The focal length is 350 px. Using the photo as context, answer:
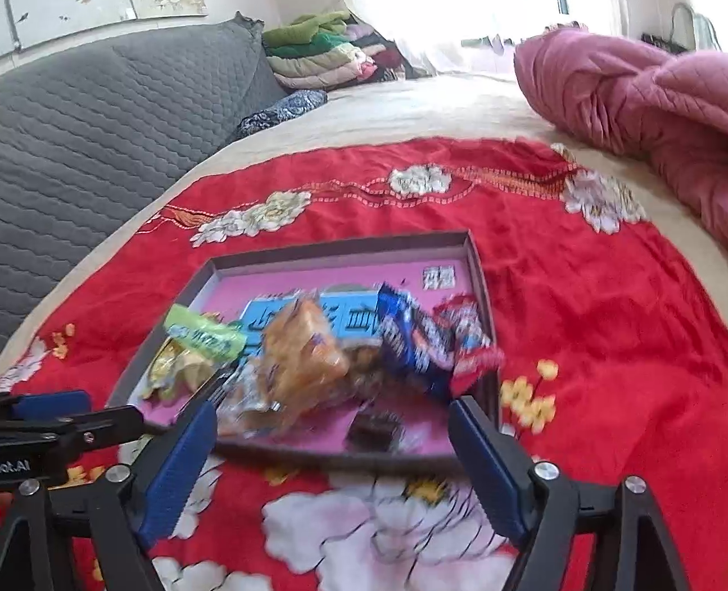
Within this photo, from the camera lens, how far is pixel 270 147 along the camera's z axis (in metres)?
0.861

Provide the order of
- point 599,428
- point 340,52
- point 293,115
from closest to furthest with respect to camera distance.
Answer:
point 599,428, point 293,115, point 340,52

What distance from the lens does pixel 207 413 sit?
10.2 cm

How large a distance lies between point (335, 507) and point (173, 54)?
1.407 meters

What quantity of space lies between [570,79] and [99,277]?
3.067ft

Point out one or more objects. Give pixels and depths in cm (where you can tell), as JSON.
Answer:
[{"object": "tray", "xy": [338, 247], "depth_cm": 35.9}, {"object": "grey quilted headboard", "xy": [57, 138]}]

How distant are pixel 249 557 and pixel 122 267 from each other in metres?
0.524

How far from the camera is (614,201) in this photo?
0.362 metres

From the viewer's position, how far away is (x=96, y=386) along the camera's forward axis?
0.278 m

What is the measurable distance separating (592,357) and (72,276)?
85.3cm

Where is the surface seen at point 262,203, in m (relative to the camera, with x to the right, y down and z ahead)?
(-0.168, -0.155, 0.547)

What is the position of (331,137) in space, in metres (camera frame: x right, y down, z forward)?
(-0.076, -0.397, 0.803)

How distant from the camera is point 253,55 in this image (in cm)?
135.9

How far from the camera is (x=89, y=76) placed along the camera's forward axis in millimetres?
580

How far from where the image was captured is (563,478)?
6.7 centimetres

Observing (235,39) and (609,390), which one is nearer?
(609,390)

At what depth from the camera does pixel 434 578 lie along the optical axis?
0.425ft

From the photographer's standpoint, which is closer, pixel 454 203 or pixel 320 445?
pixel 320 445
